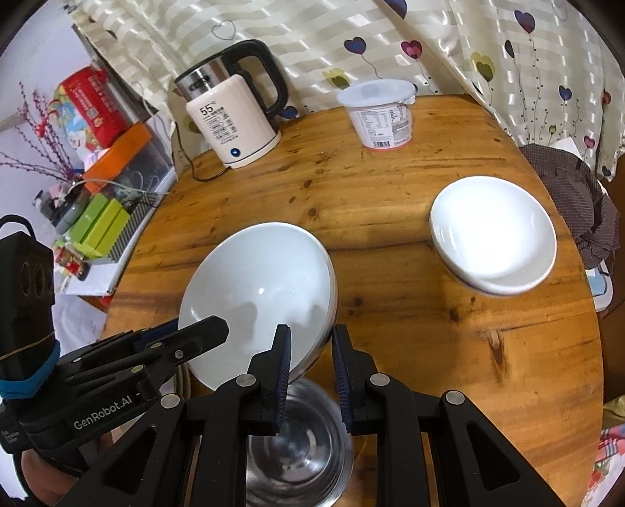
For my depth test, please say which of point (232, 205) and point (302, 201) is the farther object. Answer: point (232, 205)
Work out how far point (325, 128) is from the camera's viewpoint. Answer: 45.7 cm
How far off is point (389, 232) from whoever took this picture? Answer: 25.9 cm
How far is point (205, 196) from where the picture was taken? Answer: 46.8 cm
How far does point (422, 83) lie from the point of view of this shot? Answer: 44.3 cm
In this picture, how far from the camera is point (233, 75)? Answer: 36.5 cm
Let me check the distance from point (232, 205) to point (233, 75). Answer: 26.0 cm
